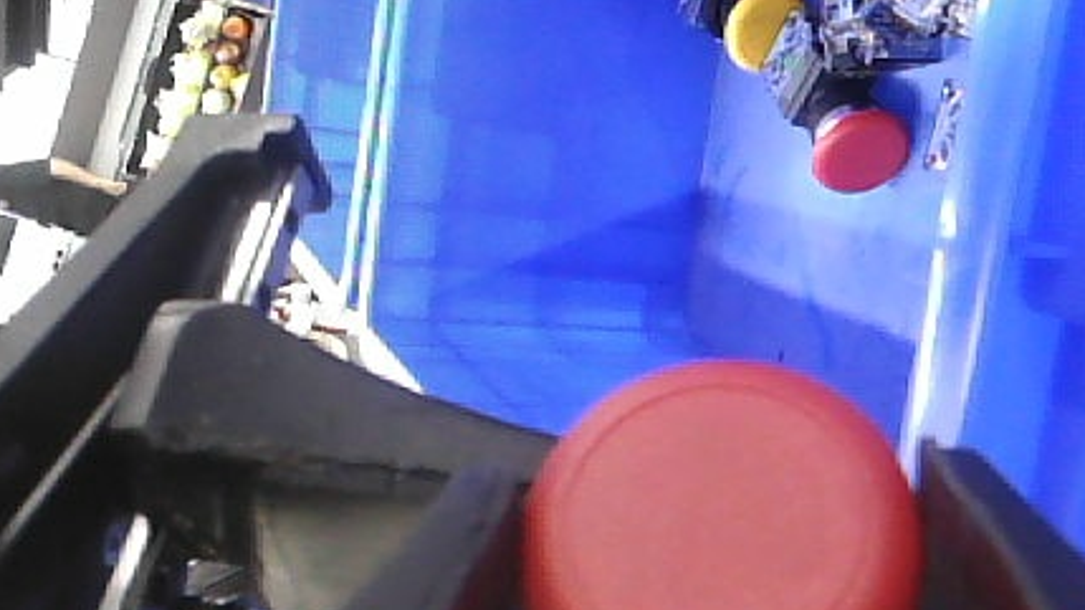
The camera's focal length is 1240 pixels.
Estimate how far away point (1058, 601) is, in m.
0.085
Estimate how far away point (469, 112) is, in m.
0.574
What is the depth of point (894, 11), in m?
0.446
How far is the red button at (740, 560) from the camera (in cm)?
10.6
